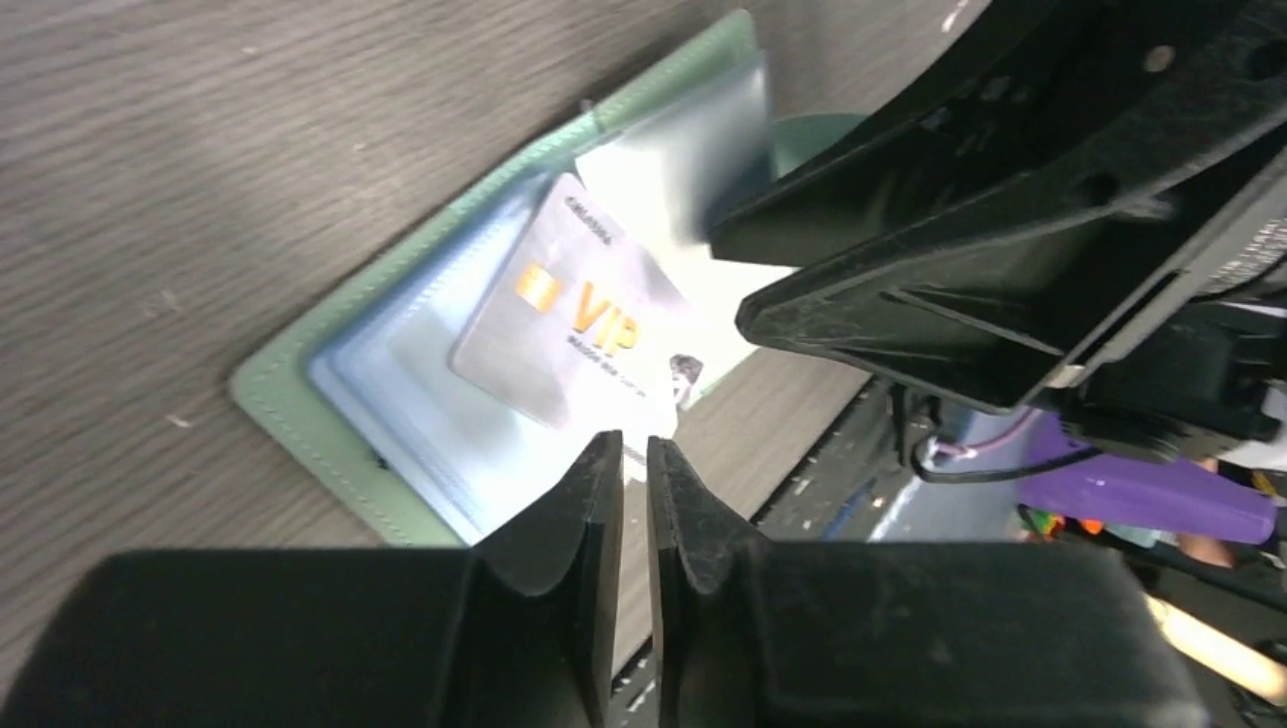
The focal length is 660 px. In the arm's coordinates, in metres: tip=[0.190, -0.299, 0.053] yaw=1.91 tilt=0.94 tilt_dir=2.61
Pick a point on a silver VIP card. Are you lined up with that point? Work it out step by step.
Silver VIP card: pixel (565, 348)
Going straight down, the gripper lands at: (543, 410)
Error right in the picture ≈ 0.008 m
Error up in the picture ≈ 0.015 m
Picture right, in the arm's axes = (cos(yaw), sin(yaw)) = (cos(1.91), sin(1.91)) = (-0.333, 0.943)
Picture up, in the arm's axes = (-sin(yaw), cos(yaw)) = (-0.943, -0.333)
Move = error right × picture right + error up × picture up = 0.008 × (-0.333, 0.943) + 0.015 × (-0.943, -0.333) = (-0.017, 0.003) m
Goal = tip + move = (0.190, -0.299) + (-0.017, 0.003) = (0.173, -0.296) m
Distance to move = √((-0.017)² + 0.003²) = 0.017 m
Lined up (within 0.02 m)? 0.017 < 0.02, so yes
